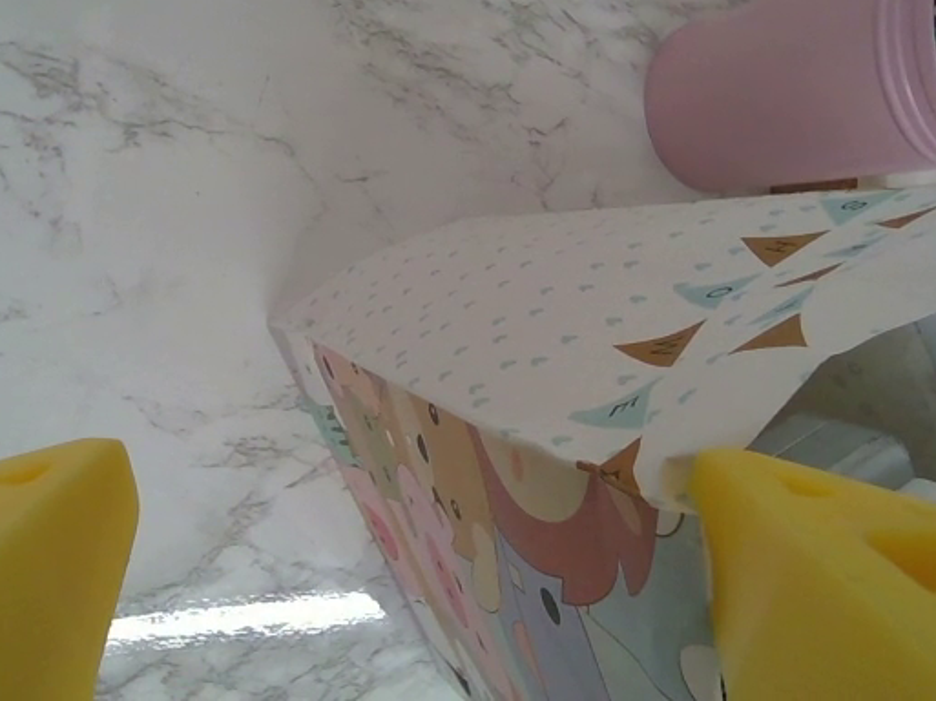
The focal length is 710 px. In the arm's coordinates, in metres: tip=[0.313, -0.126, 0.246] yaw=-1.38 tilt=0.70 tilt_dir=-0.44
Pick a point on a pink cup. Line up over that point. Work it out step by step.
Pink cup: at (801, 84)
Going straight down, the gripper lands at: (175, 345)
Gap right in the image ≈ 0.268 m
Gap up in the image ≈ 0.123 m
Image right, in the arm's axes = (cos(yaw), sin(yaw)) = (cos(-1.38), sin(-1.38)) = (0.190, -0.982)
Image up, in the arm's axes = (-sin(yaw), cos(yaw)) = (0.982, 0.190)
Move = gap right × image right + gap up × image up = 0.268 × (0.190, -0.982) + 0.123 × (0.982, 0.190) = (0.172, -0.240) m
Target = tip + move = (0.313, -0.126) + (0.172, -0.240) = (0.485, -0.366) m
Length of the move = √(0.172² + (-0.240)²) = 0.295 m
Lined up before the move (within 0.02 m)? 0.295 ≥ 0.02, so no
